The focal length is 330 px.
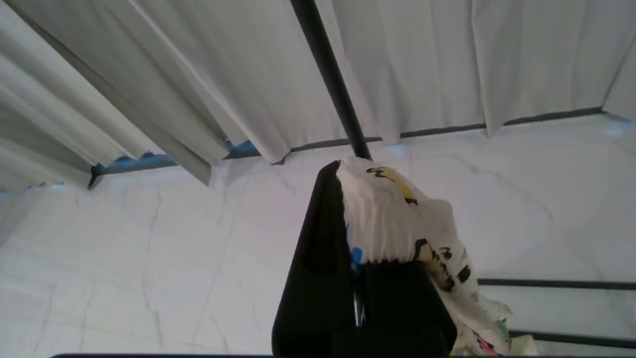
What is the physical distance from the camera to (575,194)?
1.036 m

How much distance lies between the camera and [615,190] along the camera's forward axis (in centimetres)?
99.9

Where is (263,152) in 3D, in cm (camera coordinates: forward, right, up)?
(153.4, -24.5, 13.8)

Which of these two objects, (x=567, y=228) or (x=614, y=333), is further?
(x=567, y=228)

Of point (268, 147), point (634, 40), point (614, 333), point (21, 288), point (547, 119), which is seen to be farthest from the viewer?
point (21, 288)

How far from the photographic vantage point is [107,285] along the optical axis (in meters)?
1.578

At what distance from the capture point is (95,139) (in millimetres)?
1890

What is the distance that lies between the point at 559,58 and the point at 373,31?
0.620 meters

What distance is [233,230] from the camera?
148.5 centimetres

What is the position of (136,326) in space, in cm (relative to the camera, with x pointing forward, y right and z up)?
(138.1, -77.1, -62.4)

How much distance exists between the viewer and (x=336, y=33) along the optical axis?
3.528ft

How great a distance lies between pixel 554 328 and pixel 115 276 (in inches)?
70.74

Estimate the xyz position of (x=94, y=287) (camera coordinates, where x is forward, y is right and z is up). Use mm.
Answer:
(1603, -1106, -531)

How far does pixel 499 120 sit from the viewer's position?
121.9 cm

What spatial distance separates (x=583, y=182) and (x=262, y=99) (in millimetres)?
1209

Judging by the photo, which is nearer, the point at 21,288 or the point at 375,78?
the point at 375,78

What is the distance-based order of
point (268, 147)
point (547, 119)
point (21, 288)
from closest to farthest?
point (547, 119), point (268, 147), point (21, 288)

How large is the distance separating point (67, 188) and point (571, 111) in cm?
288.9

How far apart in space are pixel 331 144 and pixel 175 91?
728mm

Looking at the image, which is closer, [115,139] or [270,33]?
[270,33]

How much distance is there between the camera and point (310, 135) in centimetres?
154.5

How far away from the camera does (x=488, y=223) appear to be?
1090mm

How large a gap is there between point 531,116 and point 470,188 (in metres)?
0.368
